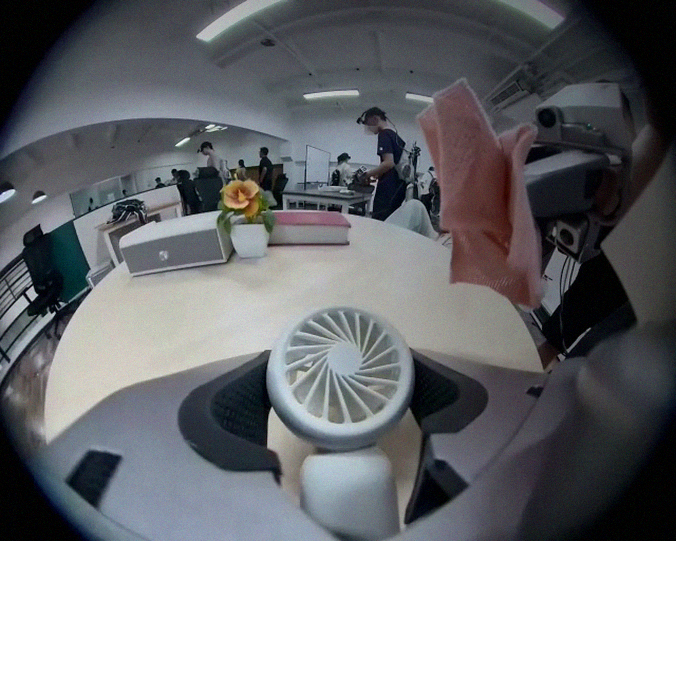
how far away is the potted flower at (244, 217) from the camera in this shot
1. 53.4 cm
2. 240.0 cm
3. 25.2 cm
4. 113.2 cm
3
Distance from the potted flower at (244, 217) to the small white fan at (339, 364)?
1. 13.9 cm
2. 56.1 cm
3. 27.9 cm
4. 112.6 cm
3
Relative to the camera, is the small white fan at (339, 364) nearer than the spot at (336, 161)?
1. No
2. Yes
2
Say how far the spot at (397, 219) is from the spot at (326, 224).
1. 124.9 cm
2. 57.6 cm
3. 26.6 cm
2
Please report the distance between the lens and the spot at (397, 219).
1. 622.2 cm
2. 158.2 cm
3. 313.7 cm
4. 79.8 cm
4
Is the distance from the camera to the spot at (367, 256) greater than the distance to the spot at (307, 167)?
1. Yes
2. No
2
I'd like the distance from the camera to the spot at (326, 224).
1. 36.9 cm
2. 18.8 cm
1
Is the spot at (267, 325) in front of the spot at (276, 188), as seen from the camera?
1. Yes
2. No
1
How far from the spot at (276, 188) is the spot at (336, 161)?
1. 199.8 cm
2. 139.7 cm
1
